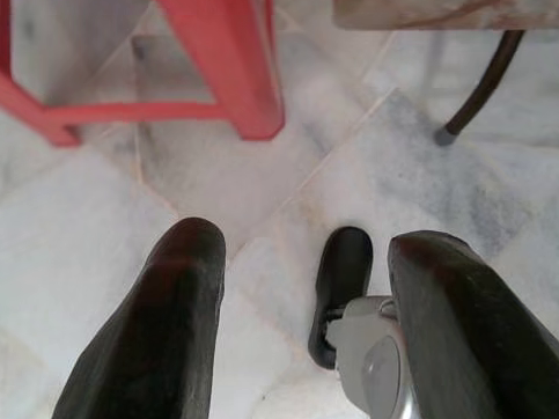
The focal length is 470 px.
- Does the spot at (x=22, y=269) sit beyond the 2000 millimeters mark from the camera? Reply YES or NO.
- NO
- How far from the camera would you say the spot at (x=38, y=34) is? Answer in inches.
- Looks like 26.4 inches.
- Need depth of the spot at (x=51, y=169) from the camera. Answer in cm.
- It's roughly 66.5 centimeters from the lens.
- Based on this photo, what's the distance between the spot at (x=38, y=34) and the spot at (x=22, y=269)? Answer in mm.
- Roughly 337 millimeters.
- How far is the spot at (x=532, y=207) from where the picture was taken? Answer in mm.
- About 667 millimeters.
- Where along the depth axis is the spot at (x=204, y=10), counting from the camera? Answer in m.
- It's 0.329 meters away.
